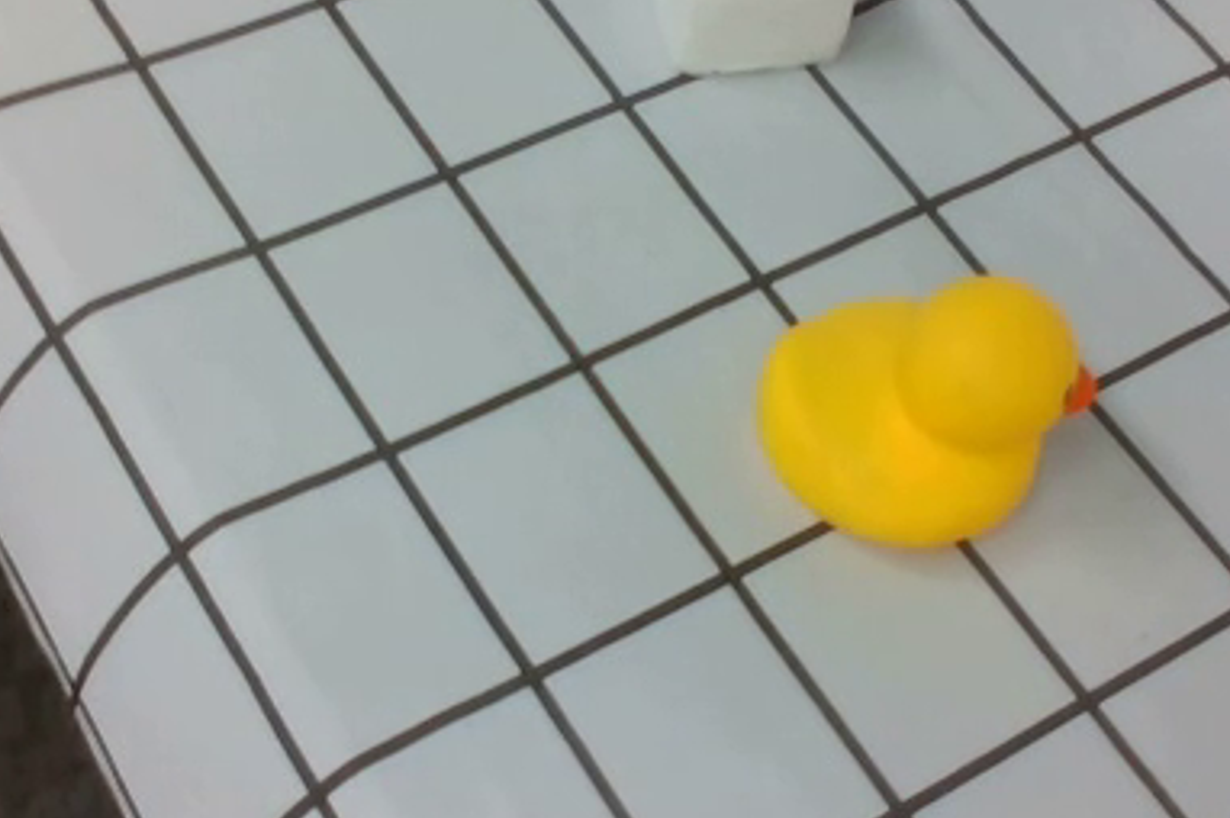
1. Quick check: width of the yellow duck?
about 0.058 m
